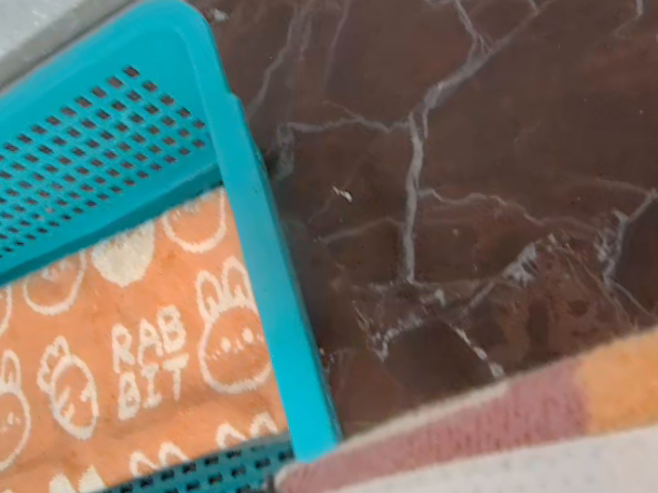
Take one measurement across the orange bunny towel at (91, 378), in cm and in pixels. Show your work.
Real size: about 12.9 cm
Opposite edges: (55, 262), (124, 480)
Size in pixels = sqrt((124 - 55)^2 + (480 - 262)^2) = 229 px
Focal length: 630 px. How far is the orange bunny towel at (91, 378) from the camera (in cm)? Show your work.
Depth = focal length * real size / size in pixels = 630 * 12.9 / 229 = 35.5 cm
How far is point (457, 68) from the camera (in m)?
0.33
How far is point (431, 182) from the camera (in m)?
0.32
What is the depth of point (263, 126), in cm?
37.3
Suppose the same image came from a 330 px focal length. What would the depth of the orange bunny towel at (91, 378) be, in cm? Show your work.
Depth = focal length * real size / size in pixels = 330 * 12.9 / 229 = 18.6 cm
